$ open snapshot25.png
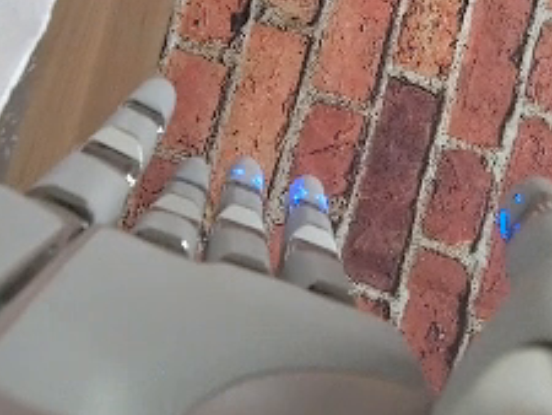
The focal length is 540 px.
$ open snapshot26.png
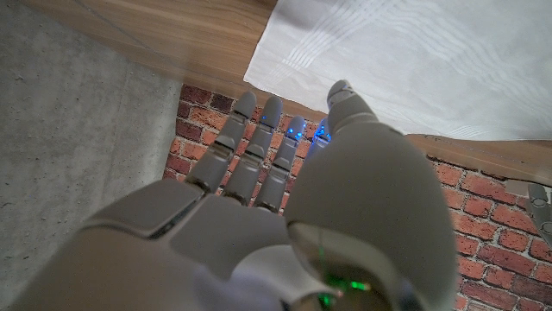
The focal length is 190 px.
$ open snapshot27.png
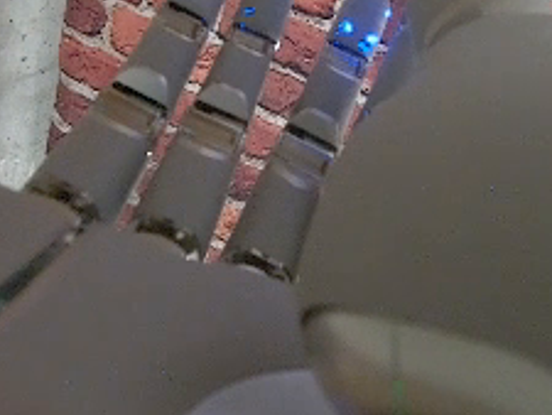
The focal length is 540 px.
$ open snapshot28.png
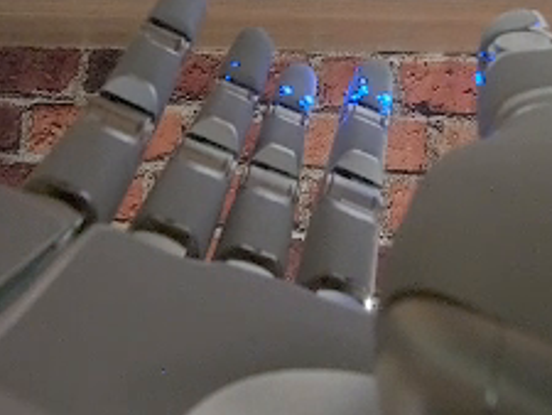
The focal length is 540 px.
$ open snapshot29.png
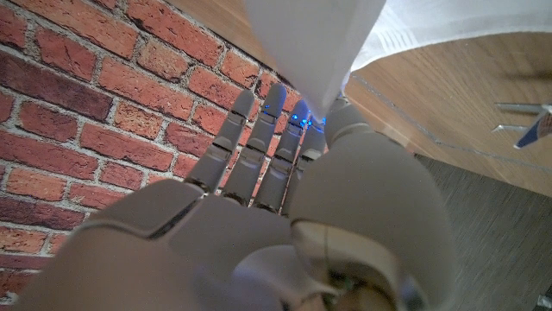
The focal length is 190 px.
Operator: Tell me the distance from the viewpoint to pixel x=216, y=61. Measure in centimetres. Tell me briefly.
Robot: Roughly 46.0 cm.
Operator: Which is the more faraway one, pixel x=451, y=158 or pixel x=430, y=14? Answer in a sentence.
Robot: It's pixel x=451, y=158.
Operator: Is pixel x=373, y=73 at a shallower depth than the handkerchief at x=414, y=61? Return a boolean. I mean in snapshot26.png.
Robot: False
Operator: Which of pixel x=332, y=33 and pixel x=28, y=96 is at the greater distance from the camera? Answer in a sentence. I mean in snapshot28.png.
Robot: Pixel x=28, y=96 is the more distant one.
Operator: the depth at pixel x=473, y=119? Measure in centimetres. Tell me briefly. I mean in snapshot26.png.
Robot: 27.3 cm.
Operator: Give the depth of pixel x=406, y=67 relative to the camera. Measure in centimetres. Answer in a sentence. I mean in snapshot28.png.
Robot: I'd estimate 64.1 cm.
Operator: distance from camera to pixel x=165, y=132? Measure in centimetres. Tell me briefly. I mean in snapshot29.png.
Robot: 46.6 cm.
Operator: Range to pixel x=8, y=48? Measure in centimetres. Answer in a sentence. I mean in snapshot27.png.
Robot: Its depth is about 78.1 cm.
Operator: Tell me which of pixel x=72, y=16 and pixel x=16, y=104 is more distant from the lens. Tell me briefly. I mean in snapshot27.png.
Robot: Pixel x=16, y=104.
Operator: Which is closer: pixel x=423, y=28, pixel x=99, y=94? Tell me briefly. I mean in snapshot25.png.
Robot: Pixel x=99, y=94.
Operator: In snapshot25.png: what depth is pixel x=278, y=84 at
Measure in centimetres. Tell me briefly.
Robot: 50.6 cm from the camera.
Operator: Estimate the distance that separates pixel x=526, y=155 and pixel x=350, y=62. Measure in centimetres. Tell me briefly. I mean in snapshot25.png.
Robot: Roughly 19.3 cm.
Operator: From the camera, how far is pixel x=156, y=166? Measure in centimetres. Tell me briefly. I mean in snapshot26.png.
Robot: 84.8 cm or so.
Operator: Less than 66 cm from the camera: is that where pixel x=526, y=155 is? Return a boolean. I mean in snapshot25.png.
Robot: True
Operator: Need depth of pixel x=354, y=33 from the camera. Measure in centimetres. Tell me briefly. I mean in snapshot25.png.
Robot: Roughly 50.6 cm.
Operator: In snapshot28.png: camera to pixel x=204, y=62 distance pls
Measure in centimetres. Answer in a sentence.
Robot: It's 65.9 cm away.
